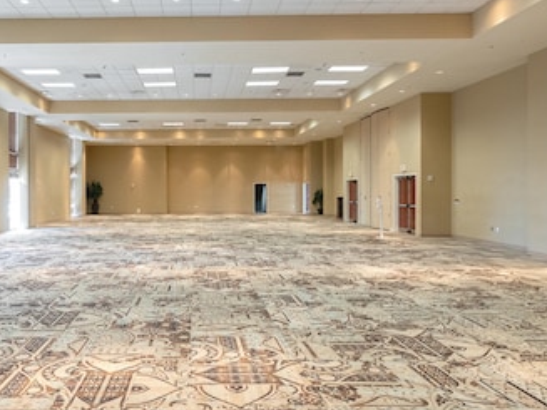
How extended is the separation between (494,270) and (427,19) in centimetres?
508

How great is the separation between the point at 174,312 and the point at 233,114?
16.8 metres

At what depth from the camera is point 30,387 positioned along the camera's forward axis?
3.43m

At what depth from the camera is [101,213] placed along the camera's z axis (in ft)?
105

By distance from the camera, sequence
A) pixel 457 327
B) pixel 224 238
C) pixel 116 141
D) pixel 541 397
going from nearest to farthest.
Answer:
pixel 541 397 < pixel 457 327 < pixel 224 238 < pixel 116 141

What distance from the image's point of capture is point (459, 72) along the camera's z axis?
14.7m

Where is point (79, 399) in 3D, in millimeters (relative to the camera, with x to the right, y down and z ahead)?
(-1238, 1241, 3283)

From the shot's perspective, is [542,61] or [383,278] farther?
[542,61]

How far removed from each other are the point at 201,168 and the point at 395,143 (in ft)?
55.5

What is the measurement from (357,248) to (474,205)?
459cm

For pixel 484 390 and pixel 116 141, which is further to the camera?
pixel 116 141

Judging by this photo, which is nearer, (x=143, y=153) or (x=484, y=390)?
(x=484, y=390)

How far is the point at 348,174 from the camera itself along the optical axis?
25398mm

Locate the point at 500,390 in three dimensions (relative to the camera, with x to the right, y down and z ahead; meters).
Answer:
(1.47, 1.23, 3.86)

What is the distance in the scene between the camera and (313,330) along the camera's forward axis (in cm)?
529

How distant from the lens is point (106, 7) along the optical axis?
980cm

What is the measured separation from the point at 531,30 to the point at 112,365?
10.1m

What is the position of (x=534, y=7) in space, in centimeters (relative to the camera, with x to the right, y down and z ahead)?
(412, -318, 956)

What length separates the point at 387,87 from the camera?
1614 centimetres

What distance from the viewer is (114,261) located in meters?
10.1

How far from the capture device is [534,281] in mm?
8757

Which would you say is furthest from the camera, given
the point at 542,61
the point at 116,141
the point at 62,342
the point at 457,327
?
the point at 116,141

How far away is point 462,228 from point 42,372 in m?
14.9
